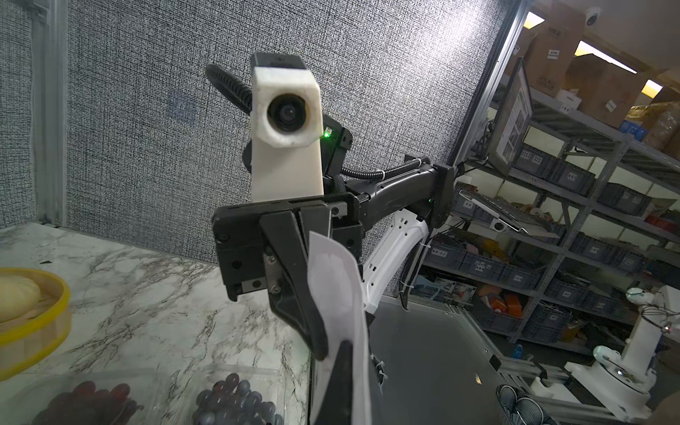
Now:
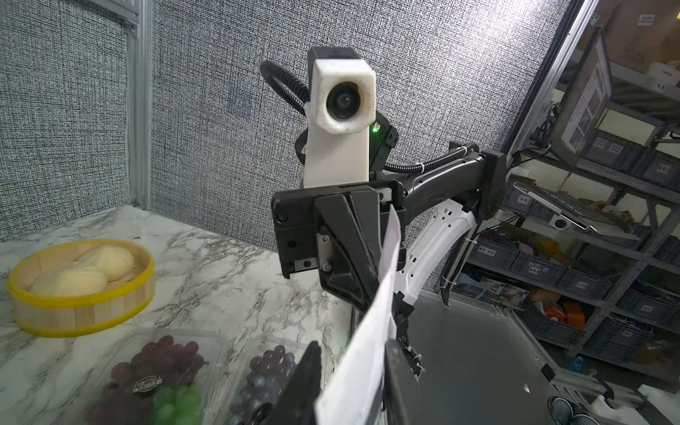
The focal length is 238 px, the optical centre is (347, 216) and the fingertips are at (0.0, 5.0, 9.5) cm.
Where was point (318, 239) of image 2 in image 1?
[265, 259]
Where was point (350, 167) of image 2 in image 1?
[300, 181]
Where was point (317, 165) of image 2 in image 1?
[264, 179]
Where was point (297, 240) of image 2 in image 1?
[242, 260]
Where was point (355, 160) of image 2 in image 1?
[306, 173]
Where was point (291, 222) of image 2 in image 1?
[234, 241]
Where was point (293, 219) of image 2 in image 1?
[236, 238]
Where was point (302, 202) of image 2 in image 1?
[246, 219]
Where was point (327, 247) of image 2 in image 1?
[275, 268]
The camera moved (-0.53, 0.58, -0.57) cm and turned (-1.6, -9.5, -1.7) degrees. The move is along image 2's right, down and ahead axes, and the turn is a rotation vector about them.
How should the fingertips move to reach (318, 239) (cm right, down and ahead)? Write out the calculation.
Match in image 1: (265, 259)
Lens distortion: small, but non-square pixels can throw off triangulation
Estimated depth ≈ 14.4 cm
Right of the camera = (x - centre x) * depth / focal length = (318 - 347) * 14.4 / 238 = -1.8 cm
Down from the camera = (y - centre y) * depth / focal length = (239 - 216) * 14.4 / 238 = 1.4 cm
From the fingertips = (right, down, depth) - fingertips = (-1.8, 1.4, 14.4) - (0.0, 5.0, 9.5) = (-1.8, -3.6, 4.9) cm
Between the fingers? no
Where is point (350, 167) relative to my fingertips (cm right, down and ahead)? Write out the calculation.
Match in image 1: (300, 181)
Lens distortion: small
Corrected for the turn = (300, 181) rotated by (1.6, 9.5, 1.7) degrees = (341, 174)
Parallax in x = 341 - 350 = -9 px, too small to triangulate
Estimated depth ≈ 15.1 cm
Right of the camera ≈ 0.2 cm
Down from the camera ≈ -2.9 cm
From the fingertips = (right, down, depth) - fingertips = (0.2, -2.9, 15.1) - (0.0, 5.0, 9.5) = (0.2, -7.9, 5.6) cm
Between the fingers? no
